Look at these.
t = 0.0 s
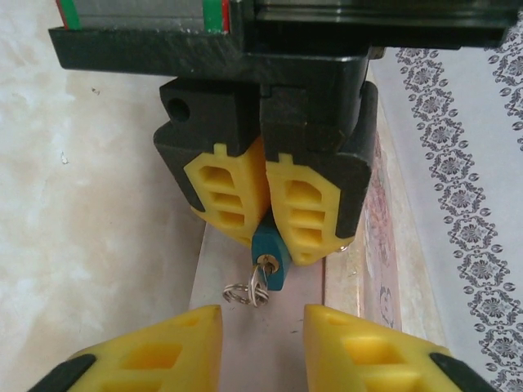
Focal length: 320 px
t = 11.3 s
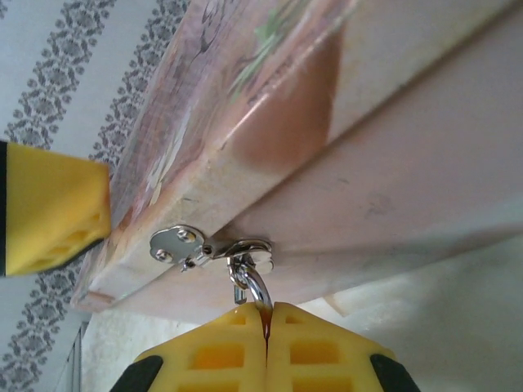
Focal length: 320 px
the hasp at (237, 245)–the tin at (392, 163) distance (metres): 0.048
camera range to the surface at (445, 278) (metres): 0.101
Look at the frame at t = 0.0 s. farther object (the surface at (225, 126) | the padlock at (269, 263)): padlock at (269, 263)
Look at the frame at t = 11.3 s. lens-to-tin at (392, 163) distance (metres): 0.066
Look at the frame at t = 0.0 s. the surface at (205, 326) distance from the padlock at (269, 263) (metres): 0.042
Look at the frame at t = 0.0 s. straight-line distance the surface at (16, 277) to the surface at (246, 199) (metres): 0.145
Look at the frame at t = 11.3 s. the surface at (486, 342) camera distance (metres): 0.087
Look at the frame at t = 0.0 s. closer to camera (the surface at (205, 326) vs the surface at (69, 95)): surface at (205, 326)
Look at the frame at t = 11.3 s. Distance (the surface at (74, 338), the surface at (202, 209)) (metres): 0.708
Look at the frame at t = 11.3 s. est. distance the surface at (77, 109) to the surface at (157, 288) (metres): 0.596
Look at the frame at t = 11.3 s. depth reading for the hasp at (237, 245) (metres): 0.093
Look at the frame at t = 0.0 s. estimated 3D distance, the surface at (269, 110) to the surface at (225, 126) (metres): 0.014
